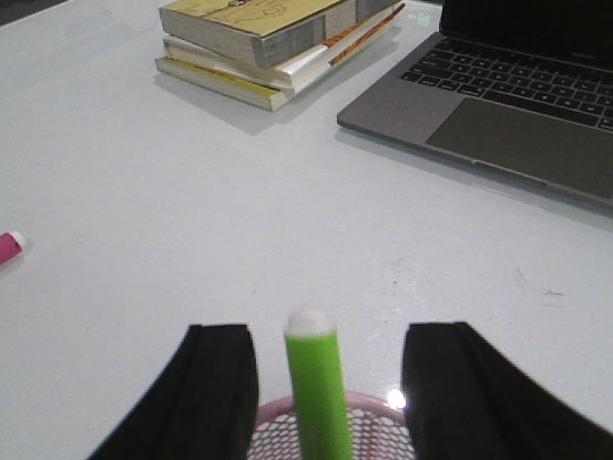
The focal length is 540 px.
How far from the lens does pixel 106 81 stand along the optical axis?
55.8cm

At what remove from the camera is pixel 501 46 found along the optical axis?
556 millimetres

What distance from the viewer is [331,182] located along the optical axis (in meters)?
0.417

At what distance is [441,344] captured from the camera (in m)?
0.106

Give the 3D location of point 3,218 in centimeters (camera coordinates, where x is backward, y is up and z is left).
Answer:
(-40.2, 0.8, 21.8)

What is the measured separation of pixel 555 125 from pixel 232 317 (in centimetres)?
30.8

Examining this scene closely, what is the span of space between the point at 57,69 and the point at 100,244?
30.2 cm

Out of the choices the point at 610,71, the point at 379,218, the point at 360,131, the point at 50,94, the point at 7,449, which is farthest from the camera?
the point at 50,94

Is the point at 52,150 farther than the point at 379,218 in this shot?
Yes

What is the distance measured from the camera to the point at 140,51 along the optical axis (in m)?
0.610

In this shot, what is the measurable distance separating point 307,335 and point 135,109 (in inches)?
17.94

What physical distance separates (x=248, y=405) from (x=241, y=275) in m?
0.248

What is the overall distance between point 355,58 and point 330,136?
15.3 centimetres

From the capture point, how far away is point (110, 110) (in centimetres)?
51.4

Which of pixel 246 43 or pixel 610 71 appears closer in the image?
pixel 246 43

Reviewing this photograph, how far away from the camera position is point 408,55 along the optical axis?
0.553 meters

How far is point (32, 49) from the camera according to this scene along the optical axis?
626 millimetres

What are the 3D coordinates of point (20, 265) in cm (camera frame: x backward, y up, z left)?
(-36.4, -2.3, 18.7)

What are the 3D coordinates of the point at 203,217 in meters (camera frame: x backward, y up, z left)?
(-0.392, 0.009, 0.074)

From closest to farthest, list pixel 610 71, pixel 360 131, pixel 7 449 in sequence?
pixel 7 449 → pixel 360 131 → pixel 610 71

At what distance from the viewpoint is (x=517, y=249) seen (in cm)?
35.4

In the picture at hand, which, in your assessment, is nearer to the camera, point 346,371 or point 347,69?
point 346,371

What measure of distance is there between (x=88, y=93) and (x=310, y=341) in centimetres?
50.8
